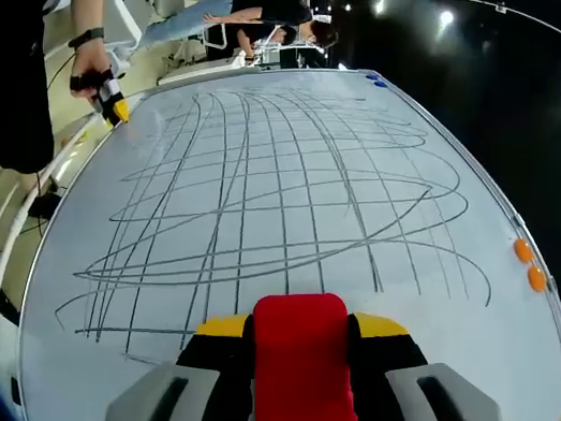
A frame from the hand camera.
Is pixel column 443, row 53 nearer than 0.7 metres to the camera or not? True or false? False
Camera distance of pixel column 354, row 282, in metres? 0.134 metres
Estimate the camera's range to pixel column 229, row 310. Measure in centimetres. 12.7 centimetres
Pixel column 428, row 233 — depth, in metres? 0.153 metres
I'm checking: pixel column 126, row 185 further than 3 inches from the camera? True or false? True
